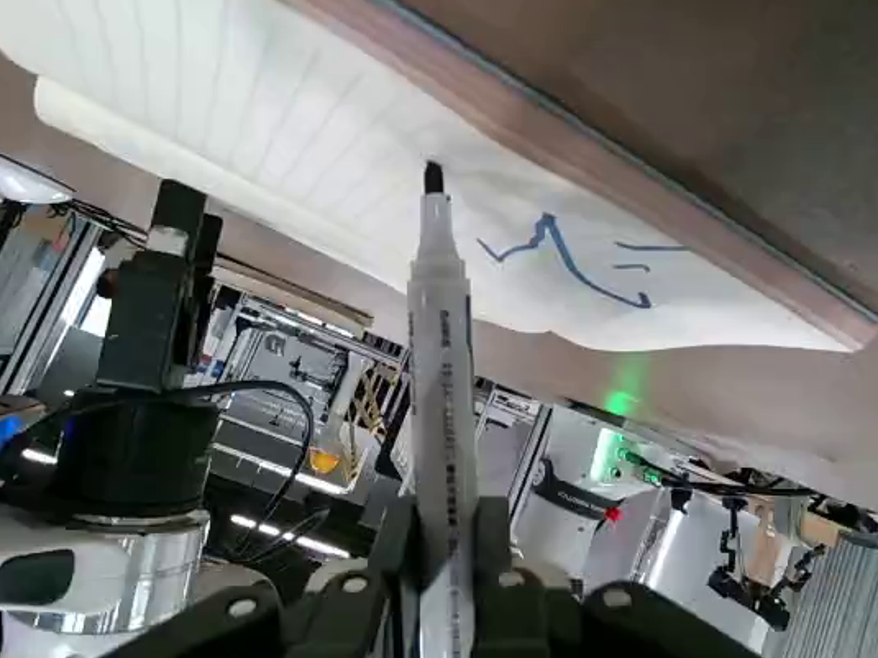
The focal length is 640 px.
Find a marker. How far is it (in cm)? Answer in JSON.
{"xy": [440, 297], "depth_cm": 13.4}
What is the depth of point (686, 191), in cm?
12.2
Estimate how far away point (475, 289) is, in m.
0.256
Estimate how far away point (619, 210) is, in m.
0.125
